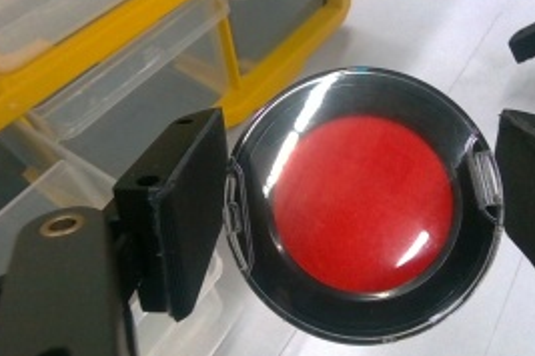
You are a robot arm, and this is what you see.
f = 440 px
What does the small round container measure across, in centimetres? Digits only.
5.6
